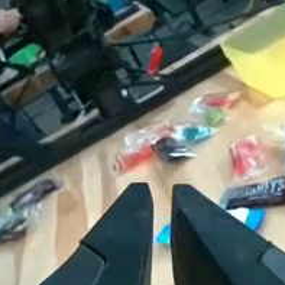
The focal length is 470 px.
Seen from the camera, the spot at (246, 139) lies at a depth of 0.510 meters.
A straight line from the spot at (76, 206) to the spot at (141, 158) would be 0.104 meters long.
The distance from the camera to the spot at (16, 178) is 0.774 meters.
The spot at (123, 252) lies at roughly 0.073 meters from the camera.
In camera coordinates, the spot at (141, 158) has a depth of 0.620 meters.
